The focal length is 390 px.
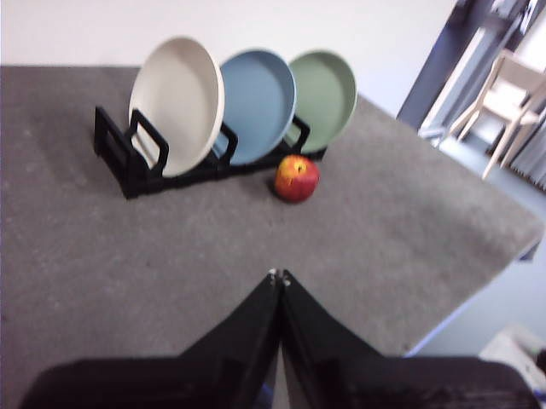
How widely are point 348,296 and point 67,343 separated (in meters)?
0.33

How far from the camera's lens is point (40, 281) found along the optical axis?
0.41m

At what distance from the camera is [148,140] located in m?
0.60

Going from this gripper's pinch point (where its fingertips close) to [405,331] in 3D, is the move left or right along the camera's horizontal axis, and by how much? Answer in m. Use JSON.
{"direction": "right", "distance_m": 0.162}

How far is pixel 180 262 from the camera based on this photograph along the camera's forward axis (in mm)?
479

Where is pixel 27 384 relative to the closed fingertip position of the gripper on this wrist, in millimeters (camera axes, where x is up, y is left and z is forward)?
(-127, 215, 199)

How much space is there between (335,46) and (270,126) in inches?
29.09

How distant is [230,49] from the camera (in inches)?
39.21

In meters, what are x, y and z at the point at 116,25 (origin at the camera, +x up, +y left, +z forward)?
(0.363, 0.329, 0.787)

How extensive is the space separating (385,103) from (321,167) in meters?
1.04

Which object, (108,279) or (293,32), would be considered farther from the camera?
(293,32)

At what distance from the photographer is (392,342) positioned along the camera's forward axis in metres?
0.48

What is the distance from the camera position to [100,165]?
0.57 meters

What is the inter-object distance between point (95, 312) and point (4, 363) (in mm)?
85

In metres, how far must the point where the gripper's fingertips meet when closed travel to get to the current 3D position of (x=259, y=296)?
0.03

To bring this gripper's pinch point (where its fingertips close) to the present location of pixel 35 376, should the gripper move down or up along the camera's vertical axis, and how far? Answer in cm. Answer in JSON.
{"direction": "down", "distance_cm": 12.3}

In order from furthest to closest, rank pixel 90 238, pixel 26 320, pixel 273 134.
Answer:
pixel 273 134, pixel 90 238, pixel 26 320

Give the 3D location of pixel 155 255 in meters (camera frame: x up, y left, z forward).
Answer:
(-0.062, 0.152, 0.476)

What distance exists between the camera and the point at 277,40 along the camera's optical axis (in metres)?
1.07

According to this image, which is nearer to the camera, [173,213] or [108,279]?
[108,279]

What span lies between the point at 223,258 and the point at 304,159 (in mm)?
223

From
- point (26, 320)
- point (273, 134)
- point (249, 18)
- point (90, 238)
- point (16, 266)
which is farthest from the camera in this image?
point (249, 18)

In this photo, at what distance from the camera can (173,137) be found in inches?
22.95

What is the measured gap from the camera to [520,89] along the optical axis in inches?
102.26

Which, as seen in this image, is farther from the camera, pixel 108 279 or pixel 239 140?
pixel 239 140

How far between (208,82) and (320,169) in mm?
294

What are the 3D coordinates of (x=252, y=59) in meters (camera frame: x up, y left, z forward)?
(0.248, 0.045, 0.658)
